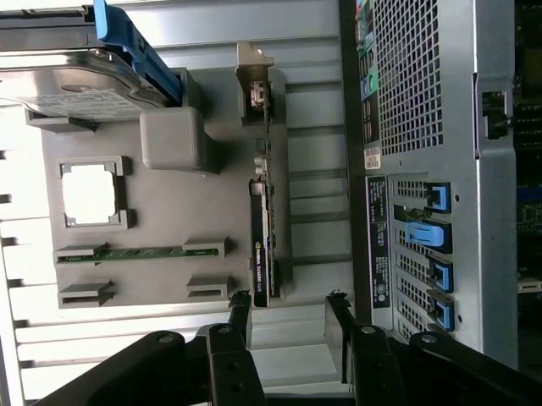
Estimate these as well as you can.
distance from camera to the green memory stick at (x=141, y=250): 12 inches
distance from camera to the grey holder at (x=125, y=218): 11 inches
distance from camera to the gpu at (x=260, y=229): 9 inches
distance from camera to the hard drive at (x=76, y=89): 7 inches
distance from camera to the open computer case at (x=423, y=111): 7 inches
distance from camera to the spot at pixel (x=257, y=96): 9 inches
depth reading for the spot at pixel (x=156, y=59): 8 inches
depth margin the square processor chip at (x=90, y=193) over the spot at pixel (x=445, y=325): 5 inches
